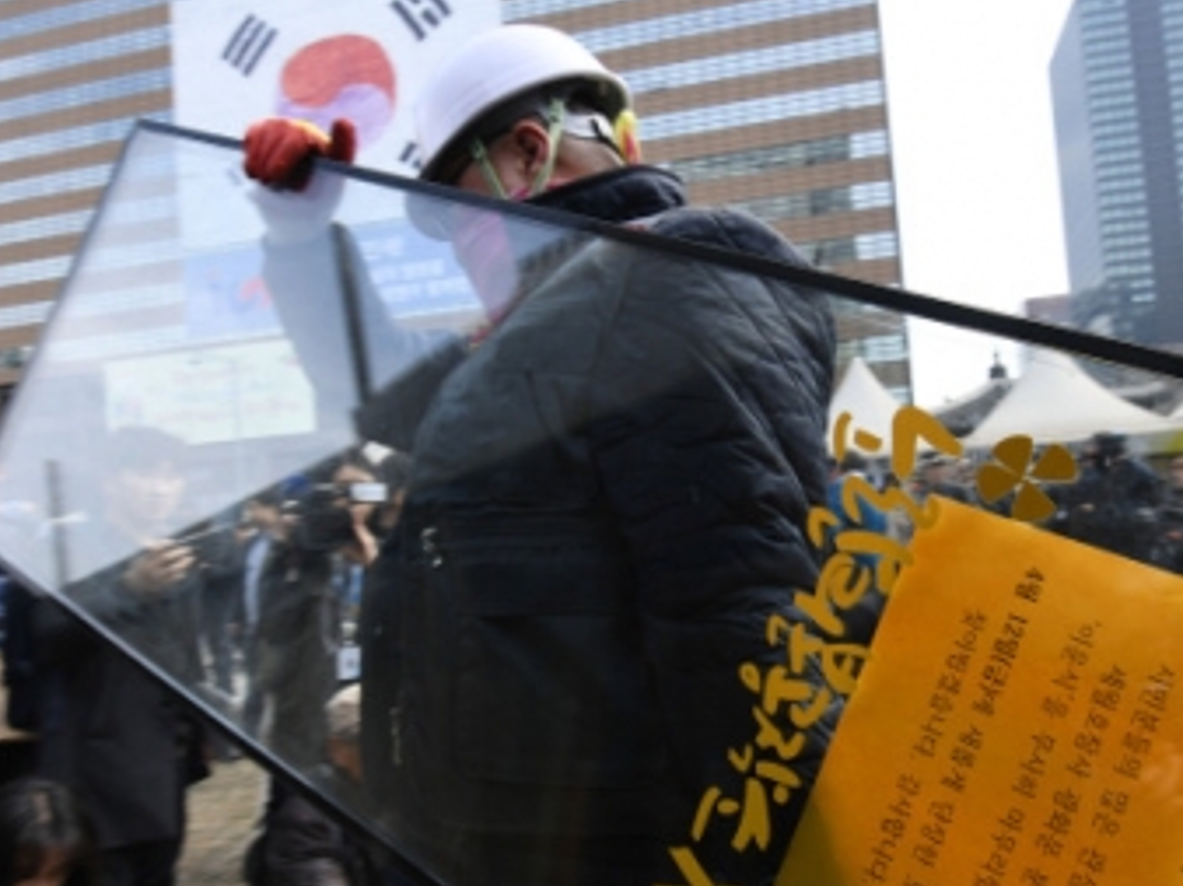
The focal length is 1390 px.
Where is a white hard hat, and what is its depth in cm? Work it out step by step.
Location: (505, 82)
Edges: (418, 117), (593, 57)
Span in pixels = sqrt((593 - 418)^2 + (117 - 57)^2) = 185 px
Actual span: about 21.4 cm
Distance = focal length * actual span / span in pixels = 1390 * 21.4 / 185 = 160.8 cm
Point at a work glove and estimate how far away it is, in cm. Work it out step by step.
Location: (295, 173)
Edges: (292, 239), (299, 120)
Span in pixels = sqrt((299 - 292)^2 + (239 - 120)^2) = 119 px
Actual span: about 12.9 cm
Distance = focal length * actual span / span in pixels = 1390 * 12.9 / 119 = 150.7 cm
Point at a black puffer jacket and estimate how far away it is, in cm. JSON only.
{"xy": [596, 604], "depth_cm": 123.8}
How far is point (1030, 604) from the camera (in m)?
1.078
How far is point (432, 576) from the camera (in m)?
1.308
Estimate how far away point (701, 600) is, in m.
1.184
